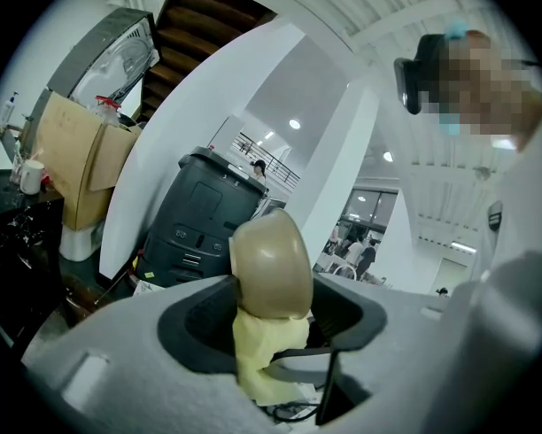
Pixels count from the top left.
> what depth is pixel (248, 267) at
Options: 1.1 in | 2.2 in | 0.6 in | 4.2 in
4.2 in
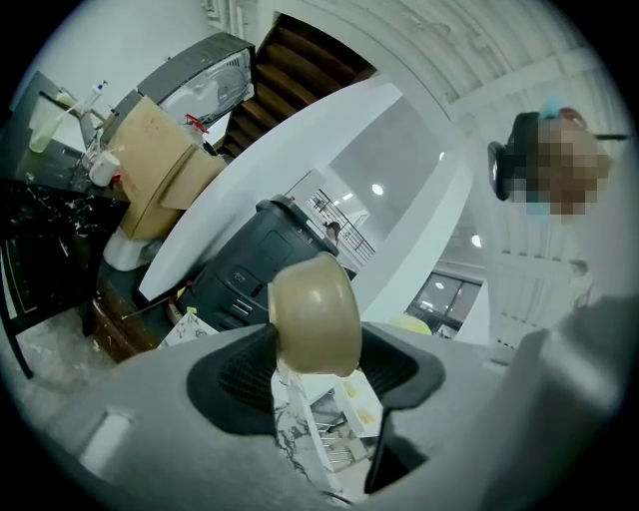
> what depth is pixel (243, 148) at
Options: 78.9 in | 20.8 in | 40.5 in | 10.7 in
78.9 in
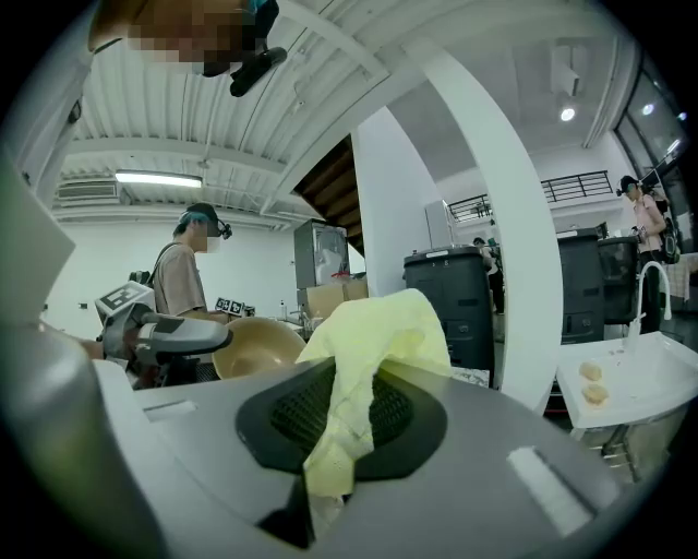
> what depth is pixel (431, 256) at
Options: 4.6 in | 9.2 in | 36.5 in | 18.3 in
36.5 in
